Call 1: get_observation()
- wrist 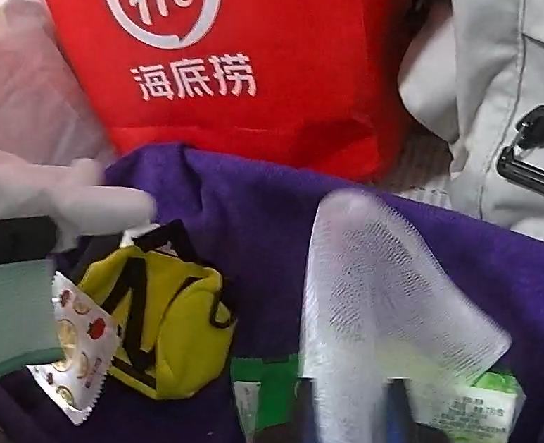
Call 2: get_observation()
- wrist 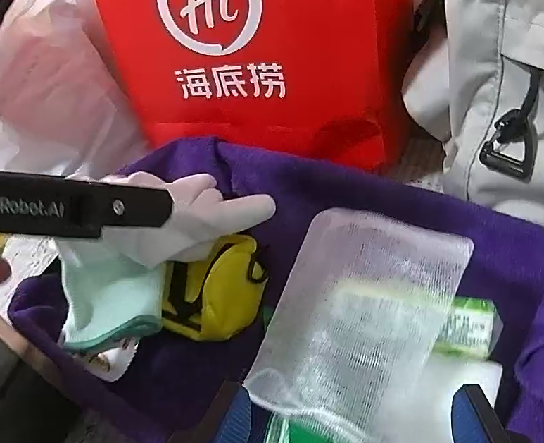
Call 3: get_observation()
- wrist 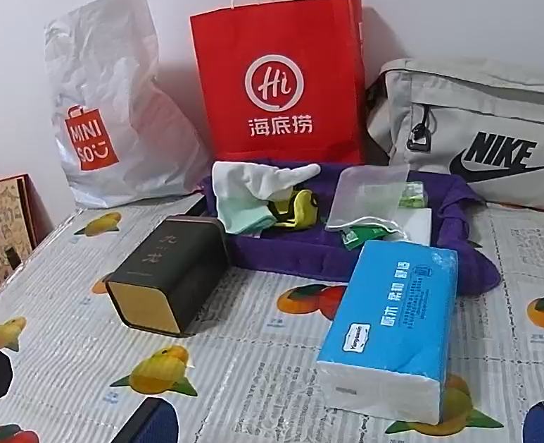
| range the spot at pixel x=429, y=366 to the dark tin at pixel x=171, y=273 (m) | 0.246 |
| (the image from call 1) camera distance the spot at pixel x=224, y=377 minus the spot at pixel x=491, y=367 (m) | 0.083 |
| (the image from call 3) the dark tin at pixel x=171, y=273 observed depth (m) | 0.398 |
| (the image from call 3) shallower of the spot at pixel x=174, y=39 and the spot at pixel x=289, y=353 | spot at pixel x=289, y=353 |
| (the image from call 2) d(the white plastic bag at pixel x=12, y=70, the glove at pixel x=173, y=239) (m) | 0.236 |
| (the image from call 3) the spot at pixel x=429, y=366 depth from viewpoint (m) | 0.263 |
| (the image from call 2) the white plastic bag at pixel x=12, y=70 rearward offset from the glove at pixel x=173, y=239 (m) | 0.065 |
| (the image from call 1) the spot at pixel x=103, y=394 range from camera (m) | 0.214 |
